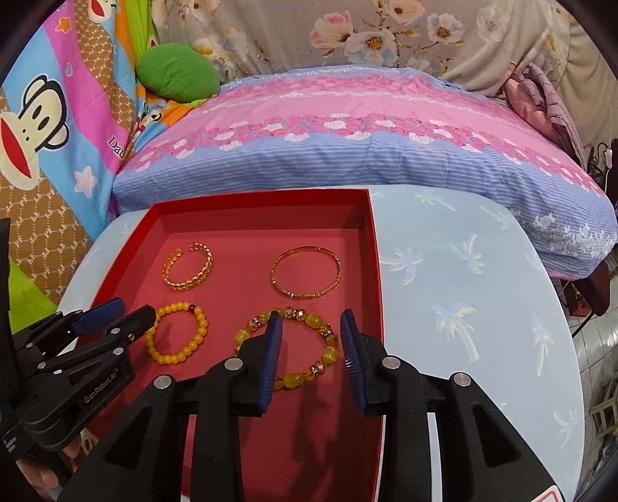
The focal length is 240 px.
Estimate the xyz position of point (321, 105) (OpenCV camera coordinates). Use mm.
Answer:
(25, -327, 434)

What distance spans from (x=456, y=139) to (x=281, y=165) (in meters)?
0.300

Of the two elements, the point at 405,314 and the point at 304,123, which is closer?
the point at 405,314

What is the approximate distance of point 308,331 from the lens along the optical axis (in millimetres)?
173

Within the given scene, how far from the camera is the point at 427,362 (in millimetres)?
146

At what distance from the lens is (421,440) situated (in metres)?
0.043

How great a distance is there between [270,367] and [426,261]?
0.570 ft

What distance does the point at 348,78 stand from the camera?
2.144ft

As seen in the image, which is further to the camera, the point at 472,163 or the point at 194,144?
the point at 194,144

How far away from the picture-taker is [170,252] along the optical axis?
243 mm

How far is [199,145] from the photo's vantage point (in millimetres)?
354

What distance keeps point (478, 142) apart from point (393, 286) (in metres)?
0.348

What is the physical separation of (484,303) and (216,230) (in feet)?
0.918

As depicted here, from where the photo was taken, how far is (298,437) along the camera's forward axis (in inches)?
4.84

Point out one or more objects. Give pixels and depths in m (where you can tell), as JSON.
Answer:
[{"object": "wide gold cuff", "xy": [189, 272], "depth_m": 0.221}, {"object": "yellow bead bracelet", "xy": [177, 334]}, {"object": "red box", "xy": [374, 271]}, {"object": "amber bead bracelet", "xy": [328, 339]}, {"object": "thin gold bangle", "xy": [306, 272]}, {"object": "table", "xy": [464, 294], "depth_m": 0.175}]

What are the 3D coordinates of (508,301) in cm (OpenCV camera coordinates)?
(18.3, 3.9, 16.2)

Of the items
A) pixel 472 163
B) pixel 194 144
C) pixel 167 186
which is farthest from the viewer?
pixel 194 144

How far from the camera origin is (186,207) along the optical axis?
0.232m
